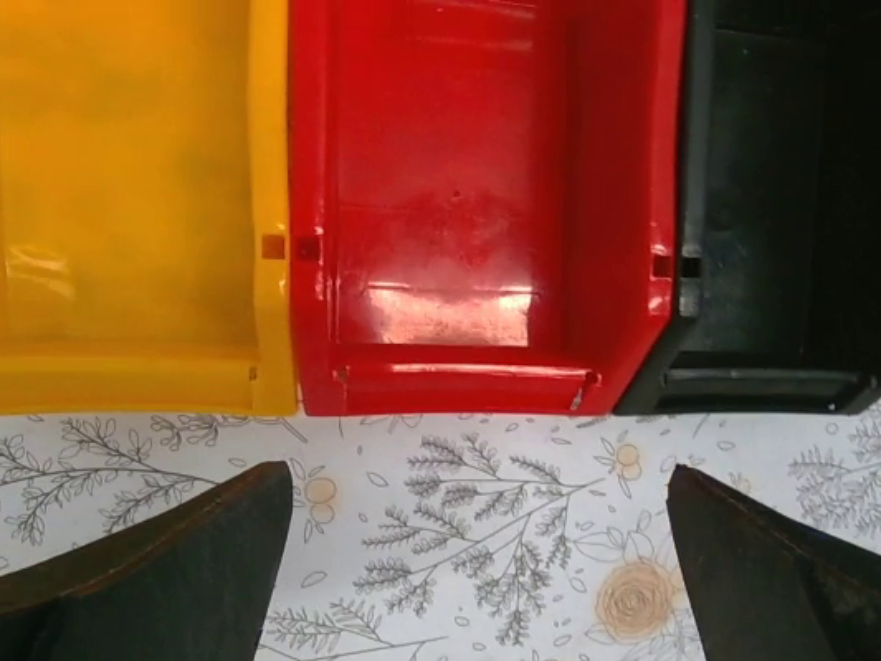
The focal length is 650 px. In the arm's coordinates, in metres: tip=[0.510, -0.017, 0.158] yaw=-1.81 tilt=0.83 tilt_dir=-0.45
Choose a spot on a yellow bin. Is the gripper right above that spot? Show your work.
Yellow bin: pixel (129, 243)
Spot straight below the gripper: (413, 424)
Offset right in the picture ≈ -0.109 m
Offset up in the picture ≈ 0.072 m
Picture right, in the arm's axes = (cos(yaw), sin(yaw)) = (cos(-1.81), sin(-1.81)) = (-0.237, -0.972)
Picture up, in the arm's axes = (-sin(yaw), cos(yaw)) = (0.972, -0.237)
Move = offset right × picture right + offset up × picture up = -0.109 × (-0.237, -0.972) + 0.072 × (0.972, -0.237) = (0.096, 0.089) m
Goal = tip + move = (0.510, -0.017) + (0.096, 0.089) = (0.606, 0.072) m
Length of the move = √(0.096² + 0.089²) = 0.131 m
Lined up (within 0.02 m)? 0.131 ≥ 0.02, so no
